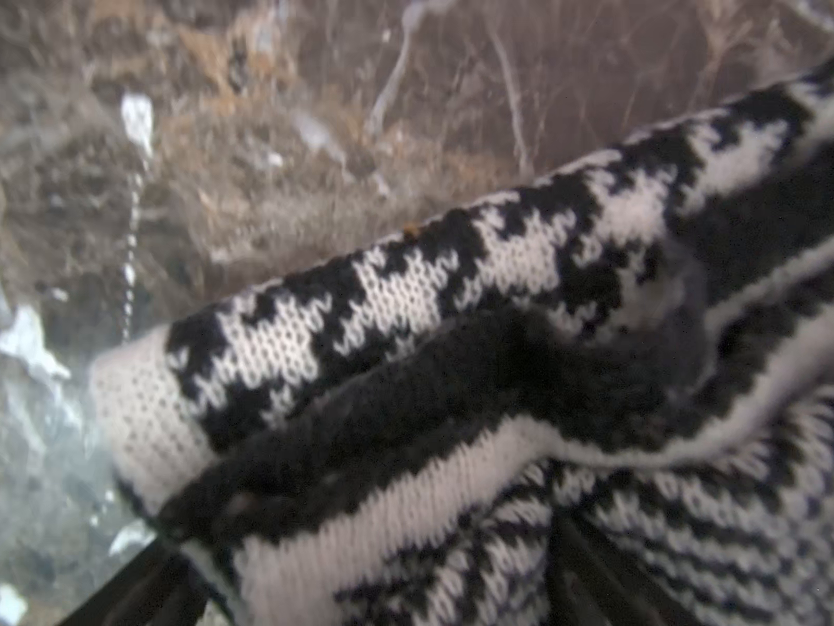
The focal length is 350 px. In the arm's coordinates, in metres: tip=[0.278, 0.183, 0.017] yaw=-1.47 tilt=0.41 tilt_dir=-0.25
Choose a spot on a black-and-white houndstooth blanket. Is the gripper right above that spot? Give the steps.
Black-and-white houndstooth blanket: at (420, 281)
Going straight down, the gripper lands at: (372, 493)
Gap right in the picture ≈ 0.005 m
Gap up in the picture ≈ 0.059 m
Picture right, in the arm's axes = (cos(yaw), sin(yaw)) = (cos(-1.47), sin(-1.47)) = (0.101, -0.995)
Picture up, in the arm's axes = (-sin(yaw), cos(yaw)) = (0.995, 0.101)
Move = gap right × picture right + gap up × picture up = 0.005 × (0.101, -0.995) + 0.059 × (0.995, 0.101) = (0.059, 0.001) m
New position = tip + move = (0.278, 0.183) + (0.059, 0.001) = (0.337, 0.184) m
Length of the move = √(0.059² + 0.001²) = 0.059 m
Lined up (within 0.02 m)? 0.059 ≥ 0.02, so no
